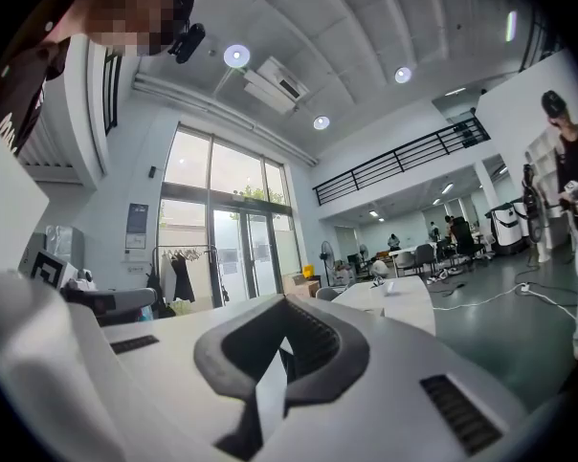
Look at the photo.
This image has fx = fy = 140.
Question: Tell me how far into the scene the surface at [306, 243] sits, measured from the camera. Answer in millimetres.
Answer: Roughly 4388 mm.

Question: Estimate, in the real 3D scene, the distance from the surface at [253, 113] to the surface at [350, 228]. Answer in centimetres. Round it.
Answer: Just about 694 cm.

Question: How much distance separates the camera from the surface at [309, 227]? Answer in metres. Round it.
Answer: Roughly 4.74 m.

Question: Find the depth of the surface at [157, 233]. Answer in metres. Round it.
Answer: The depth is 1.86 m.

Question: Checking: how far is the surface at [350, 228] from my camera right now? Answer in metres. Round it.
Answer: Its depth is about 7.51 m.

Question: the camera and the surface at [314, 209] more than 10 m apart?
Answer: Nope

